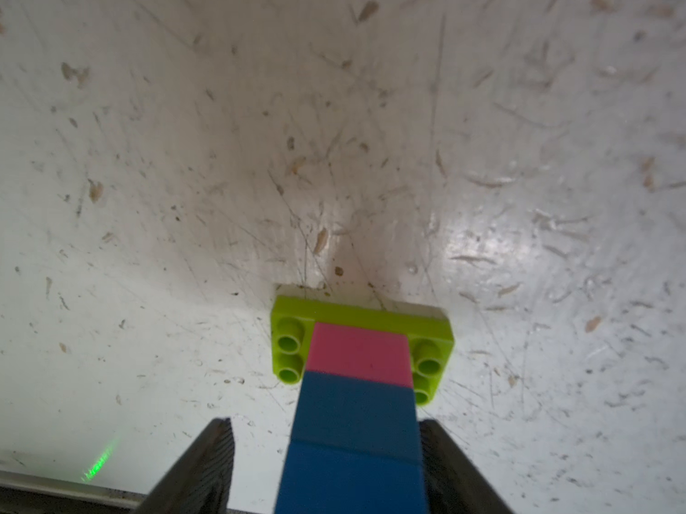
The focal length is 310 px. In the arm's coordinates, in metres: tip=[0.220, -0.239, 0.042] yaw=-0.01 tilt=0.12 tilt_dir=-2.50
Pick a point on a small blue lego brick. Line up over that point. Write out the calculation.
Small blue lego brick: at (348, 494)
Where the gripper would land: (333, 350)
Gap right in the image ≈ 0.007 m
Gap up in the image ≈ 0.019 m, after correcting for the viewing angle (in raw pixels, the point is below the landing spot)
Image right, in the arm's axes = (cos(yaw), sin(yaw)) = (cos(-0.01), sin(-0.01)) = (1.000, -0.010)
Image up, in the arm's axes = (-sin(yaw), cos(yaw)) = (0.010, 1.000)
Move = gap right × image right + gap up × image up = 0.007 × (1.000, -0.010) + 0.019 × (0.010, 1.000) = (0.007, 0.019) m
Target = tip + move = (0.220, -0.239) + (0.007, 0.019) = (0.227, -0.220) m
Length of the move = √(0.007² + 0.019²) = 0.02025 m
Lined up before the move (within 0.02 m)? 0.02025 ≥ 0.02, so no
